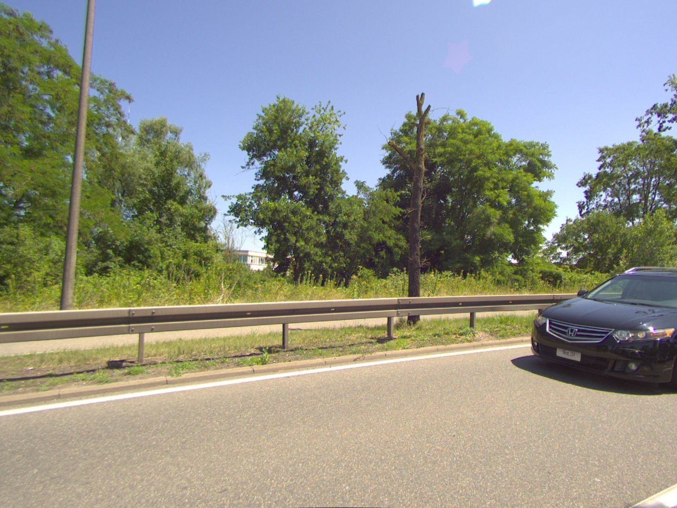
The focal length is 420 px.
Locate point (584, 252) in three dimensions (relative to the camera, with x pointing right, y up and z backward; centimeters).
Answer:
(1835, 14, -3086)

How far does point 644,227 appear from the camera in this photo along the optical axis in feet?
75.7

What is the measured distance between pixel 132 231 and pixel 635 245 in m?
26.9

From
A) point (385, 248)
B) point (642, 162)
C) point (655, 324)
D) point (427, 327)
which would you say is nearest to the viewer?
point (655, 324)

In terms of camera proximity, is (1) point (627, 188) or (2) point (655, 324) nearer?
(2) point (655, 324)

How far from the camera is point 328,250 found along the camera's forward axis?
20827mm

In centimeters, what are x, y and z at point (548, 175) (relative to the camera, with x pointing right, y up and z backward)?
(1385, 493, -2730)

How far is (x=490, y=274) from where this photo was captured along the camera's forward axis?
21.6 meters

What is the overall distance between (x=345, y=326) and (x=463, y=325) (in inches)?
87.5

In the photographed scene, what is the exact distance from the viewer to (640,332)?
533 cm

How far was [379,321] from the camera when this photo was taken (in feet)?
29.0

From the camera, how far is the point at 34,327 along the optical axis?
457 cm

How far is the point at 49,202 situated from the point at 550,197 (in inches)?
1113

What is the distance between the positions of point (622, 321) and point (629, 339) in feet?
0.84

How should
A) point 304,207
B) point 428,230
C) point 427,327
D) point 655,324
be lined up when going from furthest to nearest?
point 428,230, point 304,207, point 427,327, point 655,324

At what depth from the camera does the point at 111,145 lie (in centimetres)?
1932

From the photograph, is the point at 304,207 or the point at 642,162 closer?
the point at 304,207

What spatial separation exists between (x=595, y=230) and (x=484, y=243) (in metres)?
9.15

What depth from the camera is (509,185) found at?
2444 centimetres

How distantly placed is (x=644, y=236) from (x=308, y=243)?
63.5 ft

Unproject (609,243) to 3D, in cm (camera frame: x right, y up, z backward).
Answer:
(1922, 74, -2930)

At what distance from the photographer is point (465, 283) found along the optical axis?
19.6 metres

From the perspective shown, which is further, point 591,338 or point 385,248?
point 385,248
